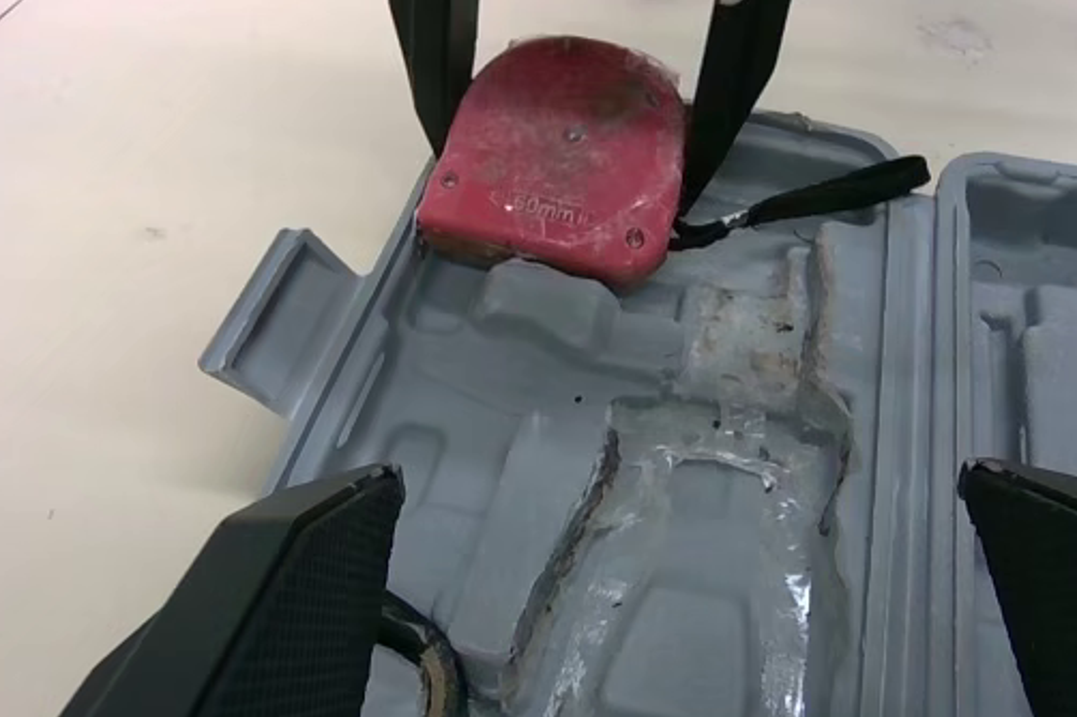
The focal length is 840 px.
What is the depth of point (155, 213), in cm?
24.3
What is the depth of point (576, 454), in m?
0.18
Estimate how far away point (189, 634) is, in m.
0.06
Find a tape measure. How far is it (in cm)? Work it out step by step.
Location: (561, 157)
Endpoints: (450, 128), (681, 179)
Size in the image = √((681 − 450)² + (179 − 128)²) = 237 px
Physical size ≈ 5.6 cm
Distance from the camera = focal length × physical size / size in the image = 840 × 5.6 / 237 = 19.8 cm
